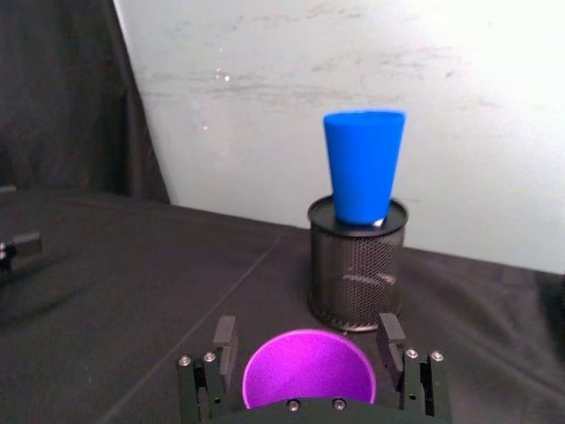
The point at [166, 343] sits 30 cm from the camera.
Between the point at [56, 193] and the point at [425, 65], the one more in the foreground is the point at [425, 65].
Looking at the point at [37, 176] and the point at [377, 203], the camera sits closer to the point at [377, 203].
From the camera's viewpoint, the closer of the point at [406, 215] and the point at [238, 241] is the point at [406, 215].
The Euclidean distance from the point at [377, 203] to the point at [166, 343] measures 22 cm.
